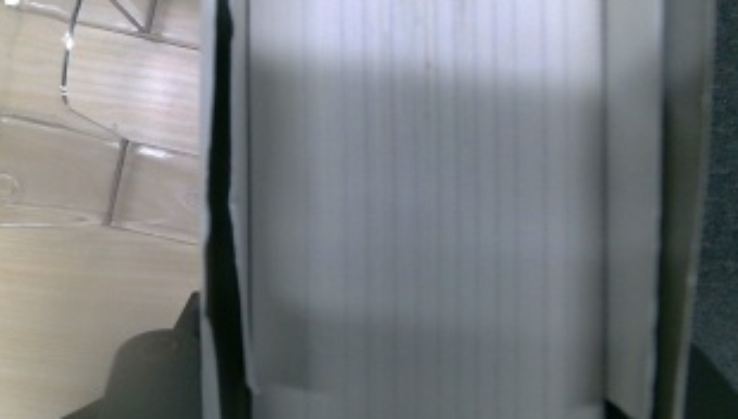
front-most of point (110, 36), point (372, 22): Point (372, 22)
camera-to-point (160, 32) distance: 26.4 cm
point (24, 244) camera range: 25.8 cm
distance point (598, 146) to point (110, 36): 26.7 cm
